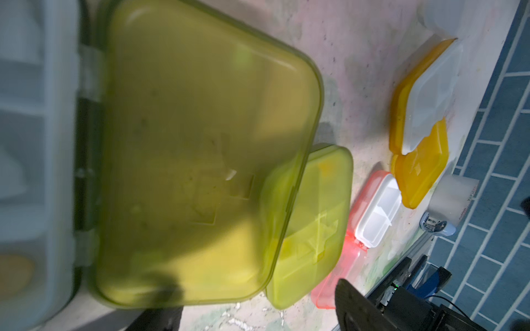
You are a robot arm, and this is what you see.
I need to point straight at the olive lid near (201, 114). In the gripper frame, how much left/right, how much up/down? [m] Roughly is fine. 0.02 m to the left, then 0.08 m up
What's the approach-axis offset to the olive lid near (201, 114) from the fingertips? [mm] 15 mm
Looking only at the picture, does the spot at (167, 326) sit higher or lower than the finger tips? lower
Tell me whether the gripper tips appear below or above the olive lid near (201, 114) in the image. below
